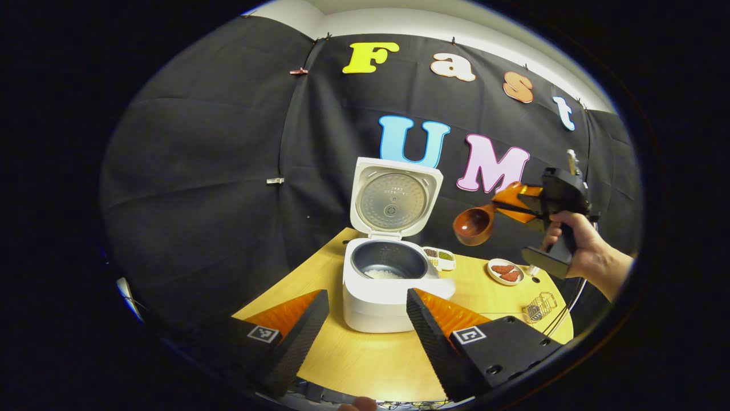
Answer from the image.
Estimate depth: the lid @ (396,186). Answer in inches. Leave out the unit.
18.9
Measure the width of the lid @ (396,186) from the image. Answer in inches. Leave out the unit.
9.4
